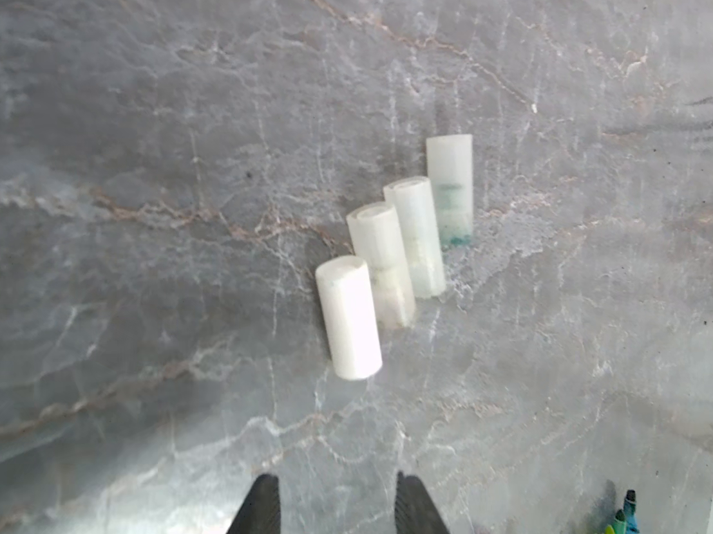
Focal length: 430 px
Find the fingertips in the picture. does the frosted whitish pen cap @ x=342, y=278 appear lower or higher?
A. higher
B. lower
A
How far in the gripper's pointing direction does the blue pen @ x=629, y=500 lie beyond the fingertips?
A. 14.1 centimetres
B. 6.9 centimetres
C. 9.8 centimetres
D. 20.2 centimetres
A
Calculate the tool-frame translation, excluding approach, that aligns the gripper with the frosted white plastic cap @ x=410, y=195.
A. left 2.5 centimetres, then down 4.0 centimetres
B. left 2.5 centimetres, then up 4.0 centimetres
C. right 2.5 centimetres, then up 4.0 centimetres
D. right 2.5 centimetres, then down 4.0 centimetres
C
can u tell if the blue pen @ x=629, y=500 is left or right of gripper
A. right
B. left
A
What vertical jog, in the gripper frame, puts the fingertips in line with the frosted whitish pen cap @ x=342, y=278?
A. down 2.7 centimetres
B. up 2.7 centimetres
B
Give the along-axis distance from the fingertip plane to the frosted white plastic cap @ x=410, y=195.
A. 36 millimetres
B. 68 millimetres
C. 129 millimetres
B
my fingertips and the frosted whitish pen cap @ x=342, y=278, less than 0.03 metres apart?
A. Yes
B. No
B
